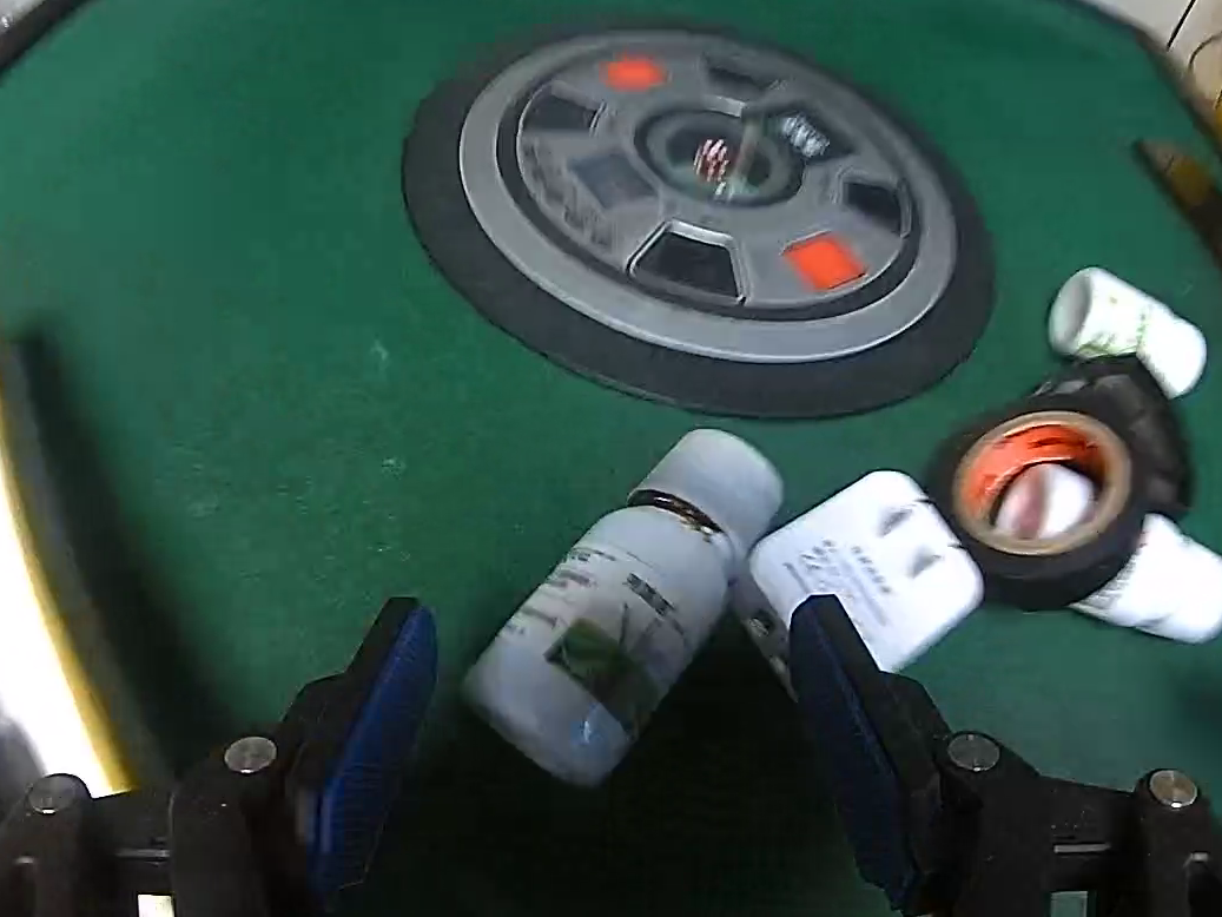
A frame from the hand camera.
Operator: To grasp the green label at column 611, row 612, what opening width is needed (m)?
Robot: Looks like 0.032 m.
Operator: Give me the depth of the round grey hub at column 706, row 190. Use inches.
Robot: The depth is 9.9 in.
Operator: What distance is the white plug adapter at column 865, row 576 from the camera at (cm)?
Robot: Depth: 15.1 cm.
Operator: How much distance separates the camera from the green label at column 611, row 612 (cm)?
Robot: I'd say 13.8 cm.
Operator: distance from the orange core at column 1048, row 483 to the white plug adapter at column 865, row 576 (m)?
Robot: Best guess: 0.064 m.
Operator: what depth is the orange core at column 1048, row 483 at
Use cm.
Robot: Maybe 16.7 cm.
